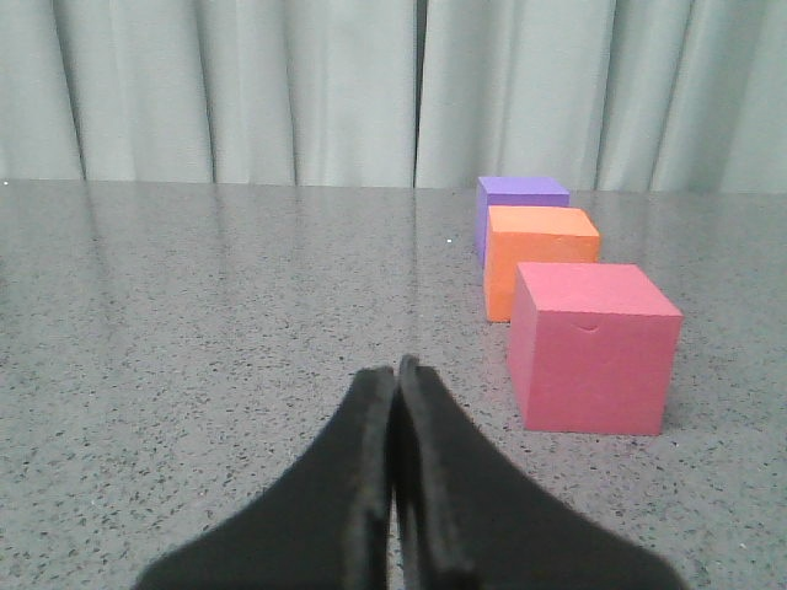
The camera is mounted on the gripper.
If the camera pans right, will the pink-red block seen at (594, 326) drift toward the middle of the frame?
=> Yes
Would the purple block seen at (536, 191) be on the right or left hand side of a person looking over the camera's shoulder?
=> Right
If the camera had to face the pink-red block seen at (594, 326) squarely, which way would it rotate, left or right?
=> Right
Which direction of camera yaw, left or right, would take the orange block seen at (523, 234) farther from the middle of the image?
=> Left
